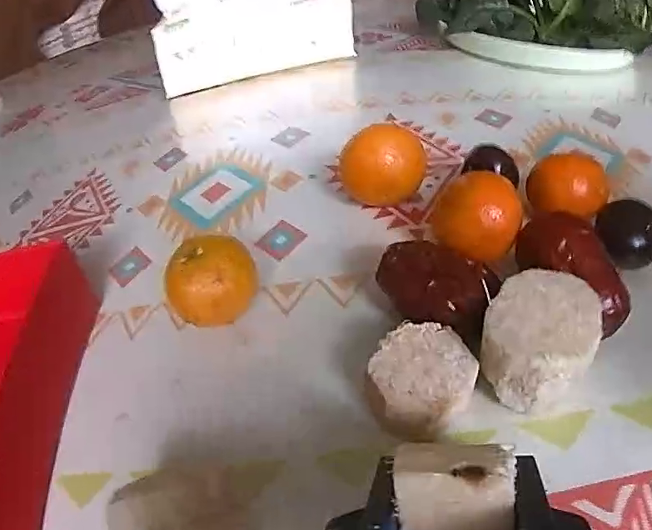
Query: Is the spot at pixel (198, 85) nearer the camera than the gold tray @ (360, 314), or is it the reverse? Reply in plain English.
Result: I don't see any gold tray in this image.
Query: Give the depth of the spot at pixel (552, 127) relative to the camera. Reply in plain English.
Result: I'd say 10.2 inches.
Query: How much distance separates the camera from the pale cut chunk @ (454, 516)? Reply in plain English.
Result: The camera is 3.7 inches from the pale cut chunk @ (454, 516).
